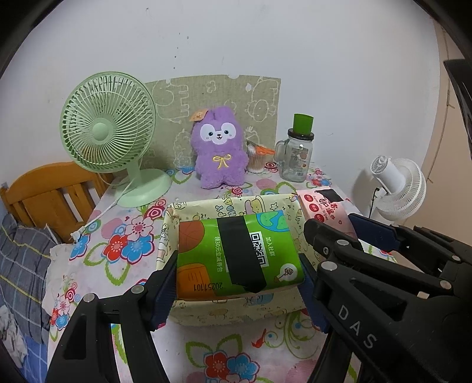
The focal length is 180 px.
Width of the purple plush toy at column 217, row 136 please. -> Around 11.8 centimetres.
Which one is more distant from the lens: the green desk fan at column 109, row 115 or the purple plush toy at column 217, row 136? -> The purple plush toy.
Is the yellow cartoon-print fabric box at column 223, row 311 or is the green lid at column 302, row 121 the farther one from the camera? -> The green lid.
